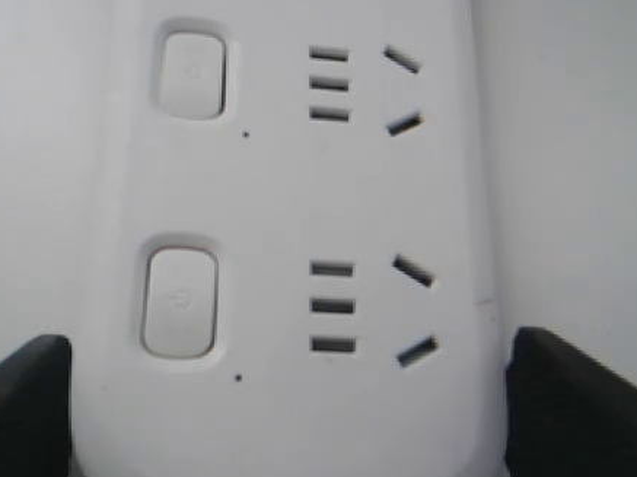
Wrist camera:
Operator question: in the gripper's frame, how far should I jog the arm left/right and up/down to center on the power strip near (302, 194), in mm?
Shift 2 millimeters right and 32 millimeters up.
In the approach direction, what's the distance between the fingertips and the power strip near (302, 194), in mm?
18 millimeters in the pointing direction.
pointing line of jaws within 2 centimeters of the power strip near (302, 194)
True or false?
false
